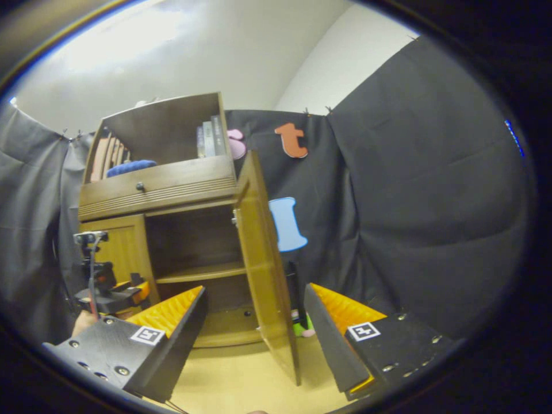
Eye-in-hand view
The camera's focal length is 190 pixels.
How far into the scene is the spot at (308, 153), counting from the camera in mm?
1087
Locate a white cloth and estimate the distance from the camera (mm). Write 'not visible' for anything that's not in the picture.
not visible
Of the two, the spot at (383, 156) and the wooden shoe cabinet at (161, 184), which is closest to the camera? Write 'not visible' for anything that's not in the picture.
wooden shoe cabinet at (161, 184)
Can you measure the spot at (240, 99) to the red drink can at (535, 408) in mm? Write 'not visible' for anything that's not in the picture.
not visible
